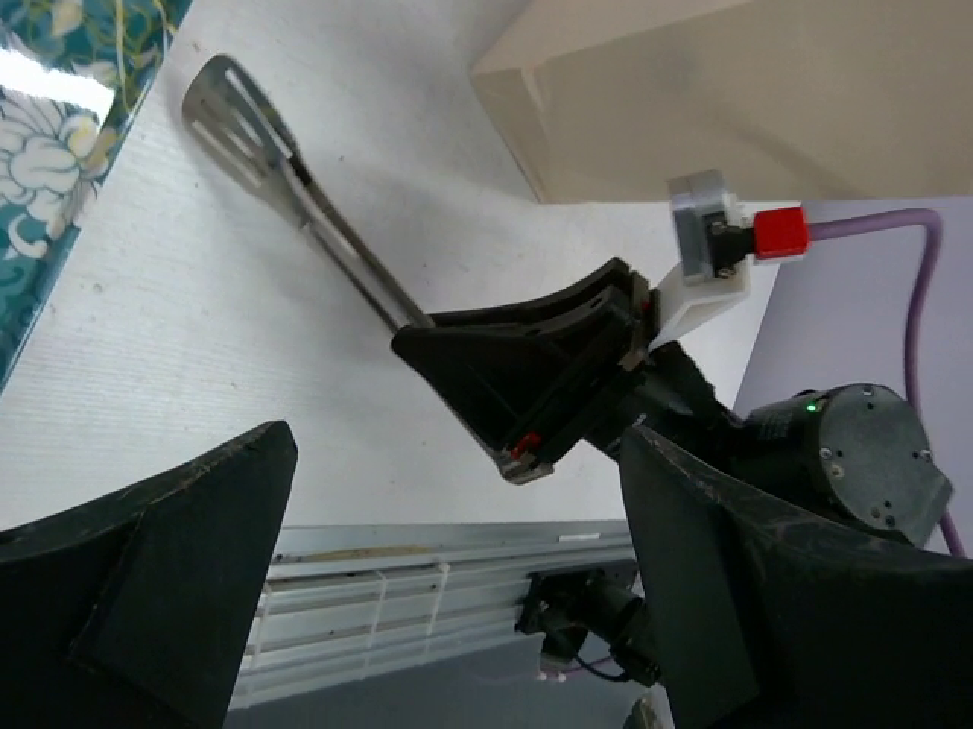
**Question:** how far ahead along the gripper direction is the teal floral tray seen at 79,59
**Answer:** around 19.7 centimeters

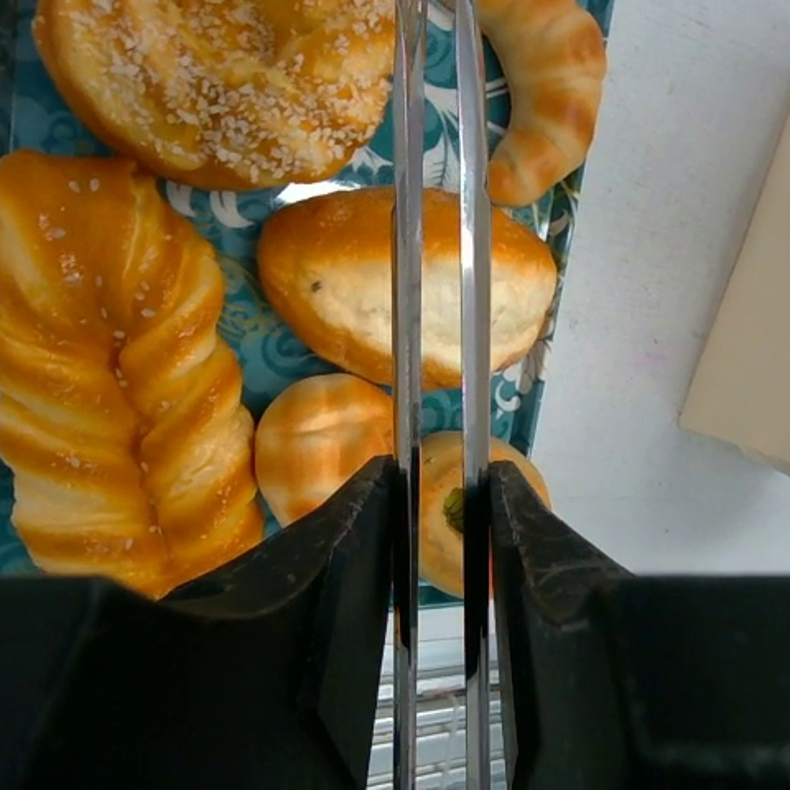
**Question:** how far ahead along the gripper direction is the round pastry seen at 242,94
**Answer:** around 12.7 centimeters

